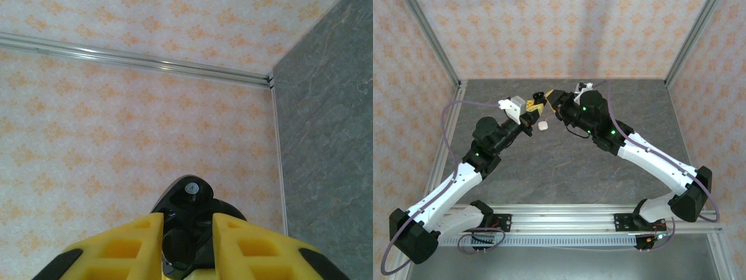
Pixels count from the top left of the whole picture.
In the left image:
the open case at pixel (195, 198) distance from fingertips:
2.6 cm
